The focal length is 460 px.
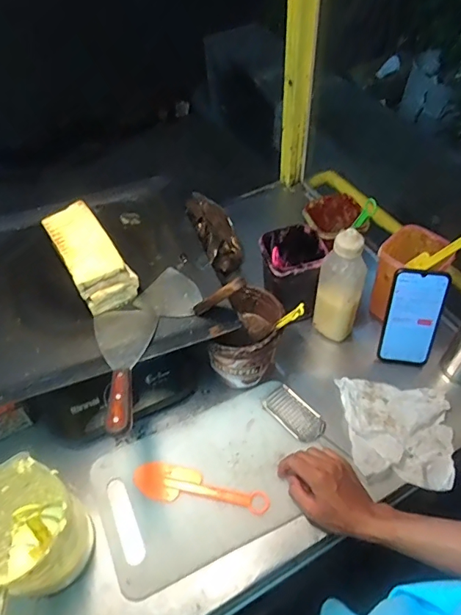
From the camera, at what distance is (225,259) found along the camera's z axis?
89.8 centimetres

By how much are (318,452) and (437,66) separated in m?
2.19

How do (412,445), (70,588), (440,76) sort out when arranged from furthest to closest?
1. (440,76)
2. (412,445)
3. (70,588)

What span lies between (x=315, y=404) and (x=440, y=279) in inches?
10.40

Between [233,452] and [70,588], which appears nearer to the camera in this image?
[70,588]

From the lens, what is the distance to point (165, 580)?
1.899 feet

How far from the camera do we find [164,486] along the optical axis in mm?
647

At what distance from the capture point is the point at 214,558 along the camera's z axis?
1.960ft

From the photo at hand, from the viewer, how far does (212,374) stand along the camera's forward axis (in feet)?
2.46

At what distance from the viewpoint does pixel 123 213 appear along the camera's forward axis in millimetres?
818

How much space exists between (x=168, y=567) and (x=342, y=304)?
0.45 meters

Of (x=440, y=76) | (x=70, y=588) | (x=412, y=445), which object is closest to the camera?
(x=70, y=588)

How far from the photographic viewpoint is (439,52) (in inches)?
83.83

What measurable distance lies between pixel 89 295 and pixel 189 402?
0.23 metres

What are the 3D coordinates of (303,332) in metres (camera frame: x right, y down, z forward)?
(0.128, 0.043, 0.797)

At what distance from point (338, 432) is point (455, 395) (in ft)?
0.72

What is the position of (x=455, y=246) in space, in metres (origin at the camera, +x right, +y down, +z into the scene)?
(0.342, -0.092, 0.691)

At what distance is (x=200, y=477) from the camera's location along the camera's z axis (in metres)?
0.66

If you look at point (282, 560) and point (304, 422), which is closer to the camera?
point (282, 560)

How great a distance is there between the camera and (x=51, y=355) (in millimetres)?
637

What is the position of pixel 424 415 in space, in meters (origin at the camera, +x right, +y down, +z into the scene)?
(0.296, 0.164, 0.694)

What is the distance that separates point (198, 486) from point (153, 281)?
0.31 meters

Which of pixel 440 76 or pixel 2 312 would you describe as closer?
pixel 2 312
